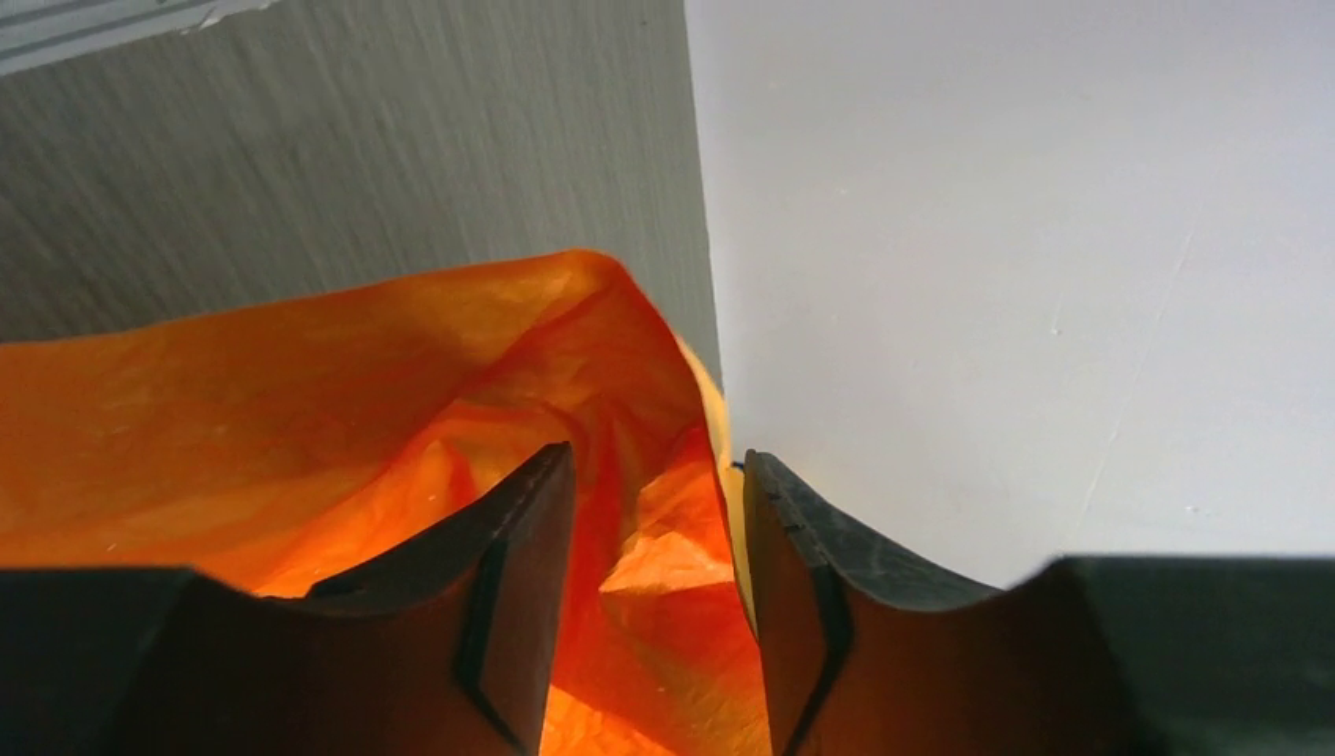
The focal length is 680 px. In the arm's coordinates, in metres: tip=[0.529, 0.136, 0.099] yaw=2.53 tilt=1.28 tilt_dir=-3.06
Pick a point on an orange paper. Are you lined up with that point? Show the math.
Orange paper: pixel (247, 441)
Where the gripper would land, going straight down: (490, 442)
Gap right in the image ≈ -0.044 m
Gap up in the image ≈ 0.010 m
Image right, in the arm's axes = (cos(yaw), sin(yaw)) = (cos(2.53), sin(2.53)) = (-0.819, 0.574)
Image up, in the arm's axes = (-sin(yaw), cos(yaw)) = (-0.574, -0.819)
Move = gap right × image right + gap up × image up = -0.044 × (-0.819, 0.574) + 0.010 × (-0.574, -0.819) = (0.030, -0.033) m
New position = tip + move = (0.529, 0.136) + (0.030, -0.033) = (0.559, 0.103) m
Length of the move = √(0.030² + (-0.033)²) = 0.045 m
Lined up (within 0.02 m)? 0.045 ≥ 0.02, so no
